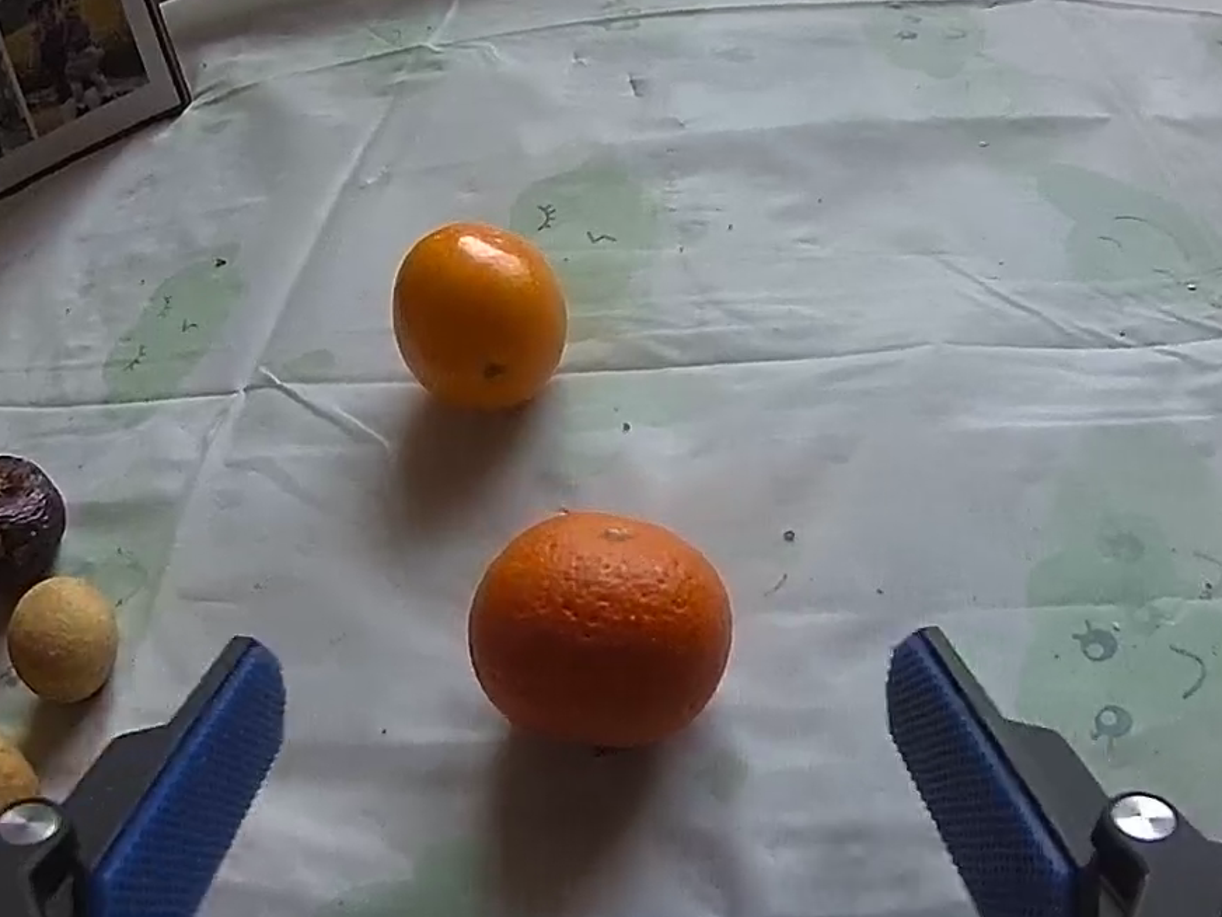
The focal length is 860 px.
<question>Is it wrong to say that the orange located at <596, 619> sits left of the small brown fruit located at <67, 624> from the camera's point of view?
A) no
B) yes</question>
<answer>B</answer>
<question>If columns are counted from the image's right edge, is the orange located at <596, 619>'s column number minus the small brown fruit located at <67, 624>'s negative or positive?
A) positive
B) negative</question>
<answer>B</answer>
